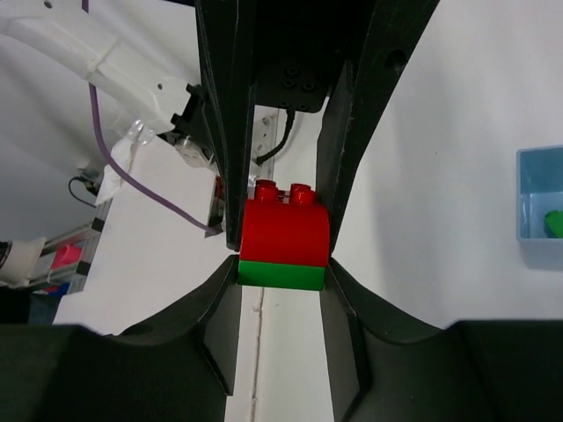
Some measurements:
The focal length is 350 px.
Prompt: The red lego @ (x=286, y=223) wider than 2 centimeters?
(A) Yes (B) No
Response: A

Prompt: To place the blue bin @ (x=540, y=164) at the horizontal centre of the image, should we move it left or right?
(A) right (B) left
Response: B

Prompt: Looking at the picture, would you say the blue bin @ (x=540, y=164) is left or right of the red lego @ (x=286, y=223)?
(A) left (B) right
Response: B

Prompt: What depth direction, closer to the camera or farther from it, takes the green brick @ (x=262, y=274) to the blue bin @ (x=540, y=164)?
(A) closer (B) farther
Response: B

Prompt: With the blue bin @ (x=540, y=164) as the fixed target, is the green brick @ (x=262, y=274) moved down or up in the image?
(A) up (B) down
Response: A

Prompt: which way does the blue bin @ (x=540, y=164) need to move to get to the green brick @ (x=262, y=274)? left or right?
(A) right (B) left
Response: B

